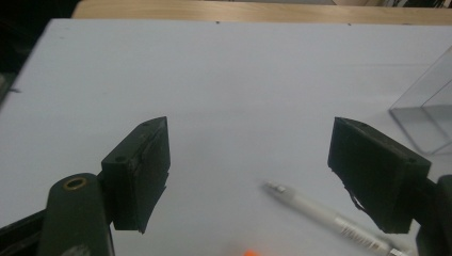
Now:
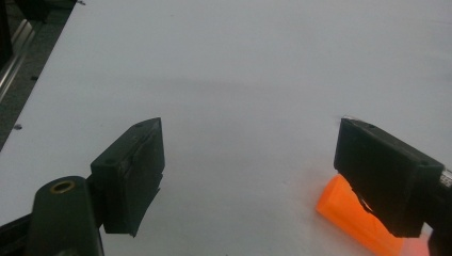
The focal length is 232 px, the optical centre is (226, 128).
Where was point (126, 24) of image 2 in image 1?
[59, 106]
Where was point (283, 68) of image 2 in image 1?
[211, 131]
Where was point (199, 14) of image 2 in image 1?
[132, 85]
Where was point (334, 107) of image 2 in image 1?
[259, 165]
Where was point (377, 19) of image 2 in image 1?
[306, 65]
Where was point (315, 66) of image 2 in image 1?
[243, 124]
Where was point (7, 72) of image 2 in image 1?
out of view
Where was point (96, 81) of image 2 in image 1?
[22, 174]
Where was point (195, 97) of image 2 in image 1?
hidden
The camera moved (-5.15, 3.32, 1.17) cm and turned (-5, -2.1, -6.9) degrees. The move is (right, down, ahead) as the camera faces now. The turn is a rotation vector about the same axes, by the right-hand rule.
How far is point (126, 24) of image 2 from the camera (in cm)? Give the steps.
Match in image 1: (59, 106)
Lens distortion: small
With the camera's turn undone = (59, 106) rotated by (5, 2.1, 6.9) degrees = (74, 67)
Disparity in x = 74 - 126 = -52 px
Pixels from centre = 74 - 226 = -152 px
Depth = (focal length * move right - pixels from centre * move ahead) / disparity = (232 * (-5.15) - (-152) * 1.17) / (-52) = (-1194.8 - (-177.84)) / (-52) = -1016.96 / (-52) = 19.6 cm
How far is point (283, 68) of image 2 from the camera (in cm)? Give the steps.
Match in image 1: (211, 131)
Lens distortion: small
With the camera's turn undone = (211, 131) rotated by (5, 2.1, 6.9) degrees = (220, 109)
Disparity in x = 220 - 283 = -63 px
Pixels from centre = 220 - 226 = -6 px
Depth = (focal length * move right - pixels from centre * move ahead) / disparity = (232 * (-5.15) - (-6) * 1.17) / (-63) = (-1194.8 - (-7.02)) / (-63) = -1187.78 / (-63) = 18.9 cm
